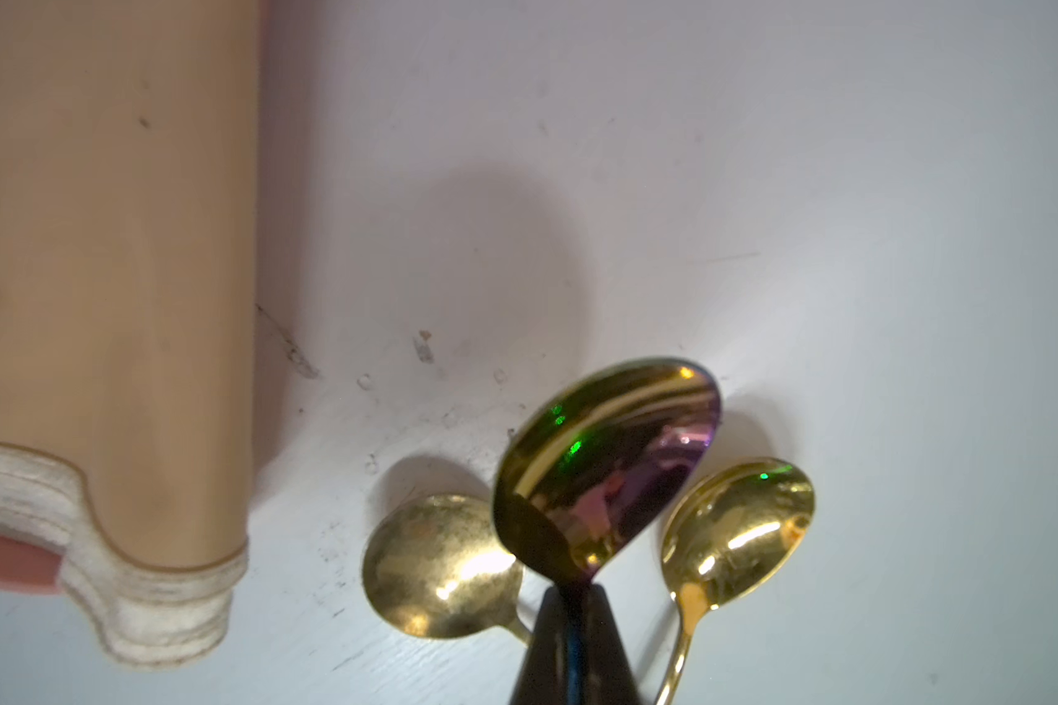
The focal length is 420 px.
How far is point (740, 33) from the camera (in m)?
0.097
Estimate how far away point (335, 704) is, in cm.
13.0
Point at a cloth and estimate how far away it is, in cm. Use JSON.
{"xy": [116, 258], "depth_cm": 7.8}
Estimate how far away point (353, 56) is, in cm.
8.7
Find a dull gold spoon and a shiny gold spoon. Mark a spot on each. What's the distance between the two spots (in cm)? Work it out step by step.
Dull gold spoon: at (443, 566), depth: about 11.3 cm
Shiny gold spoon: at (740, 526), depth: about 11.6 cm
Gap in the image plane: about 8.2 cm
Depth gap = 11.6 - 11.3 = 0.3 cm
Distance = sqrt(gap in the image plane^2 + depth gap^2) = sqrt(8.2^2 + 0.3^2) = 8.2 cm
